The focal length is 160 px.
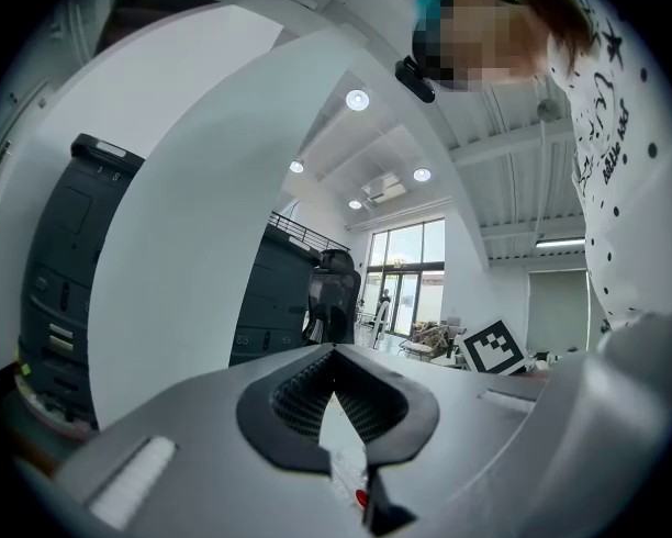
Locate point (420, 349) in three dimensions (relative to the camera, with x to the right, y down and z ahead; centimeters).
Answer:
(92.6, 90.0, 162.8)

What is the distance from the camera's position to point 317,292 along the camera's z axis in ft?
3.912

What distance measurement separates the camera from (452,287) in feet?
13.761

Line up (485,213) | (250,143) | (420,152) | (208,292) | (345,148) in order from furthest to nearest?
1. (345,148)
2. (420,152)
3. (485,213)
4. (250,143)
5. (208,292)

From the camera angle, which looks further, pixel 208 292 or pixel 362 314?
pixel 362 314

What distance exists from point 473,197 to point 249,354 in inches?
118.41

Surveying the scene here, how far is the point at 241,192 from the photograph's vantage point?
0.672 feet

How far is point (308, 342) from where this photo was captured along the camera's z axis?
1.120 metres

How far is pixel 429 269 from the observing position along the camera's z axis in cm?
504.7

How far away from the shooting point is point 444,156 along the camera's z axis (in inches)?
49.87

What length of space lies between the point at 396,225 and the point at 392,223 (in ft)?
0.729

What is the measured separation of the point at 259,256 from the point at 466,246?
5.416m

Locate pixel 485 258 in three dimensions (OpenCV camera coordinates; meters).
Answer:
(3.465, -0.207, 3.062)

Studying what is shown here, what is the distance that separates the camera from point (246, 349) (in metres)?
0.585

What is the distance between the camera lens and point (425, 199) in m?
4.901

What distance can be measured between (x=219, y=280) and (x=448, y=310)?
532.1cm

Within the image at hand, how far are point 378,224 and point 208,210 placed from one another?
23.375 ft

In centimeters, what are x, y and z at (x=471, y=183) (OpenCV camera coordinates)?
(179.5, -110.5, 166.5)

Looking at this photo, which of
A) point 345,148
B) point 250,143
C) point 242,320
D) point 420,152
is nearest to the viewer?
point 250,143

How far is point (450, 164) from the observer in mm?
1323

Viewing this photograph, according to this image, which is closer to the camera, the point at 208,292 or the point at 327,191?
the point at 208,292

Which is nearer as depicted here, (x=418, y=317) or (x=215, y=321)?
(x=215, y=321)

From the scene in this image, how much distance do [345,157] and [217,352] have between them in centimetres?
625.8
